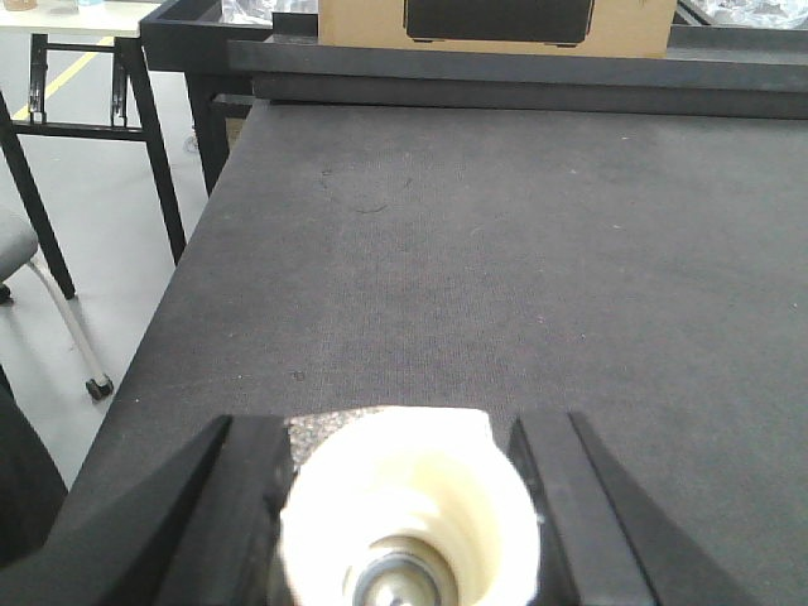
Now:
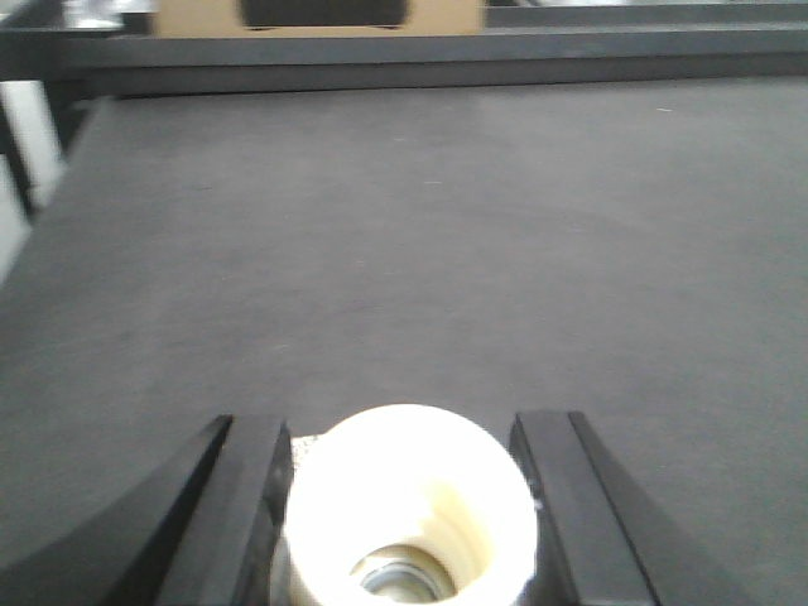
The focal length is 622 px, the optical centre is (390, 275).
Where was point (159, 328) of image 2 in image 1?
[323, 368]
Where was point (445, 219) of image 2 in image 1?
[631, 270]
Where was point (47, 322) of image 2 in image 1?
[207, 345]
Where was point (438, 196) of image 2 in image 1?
[622, 242]
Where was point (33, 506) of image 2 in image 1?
hidden
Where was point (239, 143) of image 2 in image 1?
[395, 161]
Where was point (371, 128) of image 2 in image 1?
[537, 154]
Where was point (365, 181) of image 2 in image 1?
[534, 215]
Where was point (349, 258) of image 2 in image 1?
[522, 306]
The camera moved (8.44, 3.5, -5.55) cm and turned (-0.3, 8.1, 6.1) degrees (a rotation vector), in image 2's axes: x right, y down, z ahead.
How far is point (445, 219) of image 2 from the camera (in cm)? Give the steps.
In image 1: (631, 270)
Lens distortion: small
Without the rotation = (631, 270) rotated by (0.3, -8.1, -6.1) degrees = (533, 247)
Disparity in x = 533 − 445 = 88 px
Pixels from centre = 533 − 390 = 143 px
Depth = (focal length × move right − pixels from centre × move ahead) / disparity = (622 × 8.44 − 143 × (-5.55)) / 88 = (5249.68 − (-793.65)) / 88 = 6043.33 / 88 = 68.7 cm
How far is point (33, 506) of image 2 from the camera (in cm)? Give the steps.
In image 1: hidden, so can't triangulate
Estimated depth ≈ 41.9 cm
